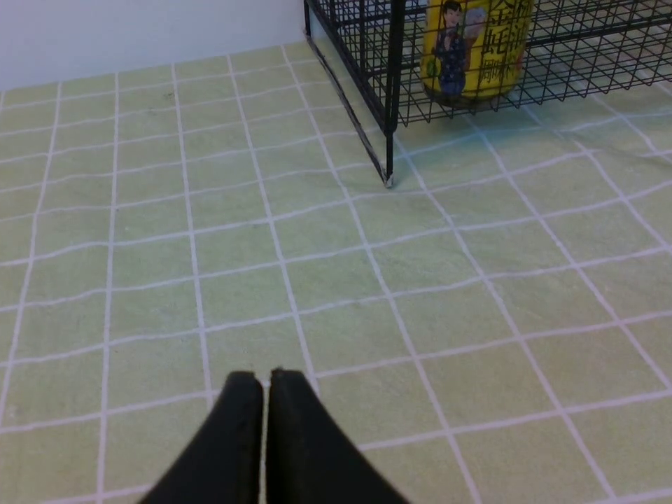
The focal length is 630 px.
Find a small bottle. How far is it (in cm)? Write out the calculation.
Position in the image: (476, 30)
Edge pixels: (423, 53), (523, 53)
Size in pixels = 523 - 423 = 100 px
Physical size ≈ 6.3 cm
Depth = focal length * physical size / size in pixels = 630 * 6.3 / 100 = 39.7 cm
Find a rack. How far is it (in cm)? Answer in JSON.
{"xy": [603, 46], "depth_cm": 51.6}
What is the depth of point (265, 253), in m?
0.37
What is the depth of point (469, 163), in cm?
41.2
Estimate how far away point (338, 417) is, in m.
0.28
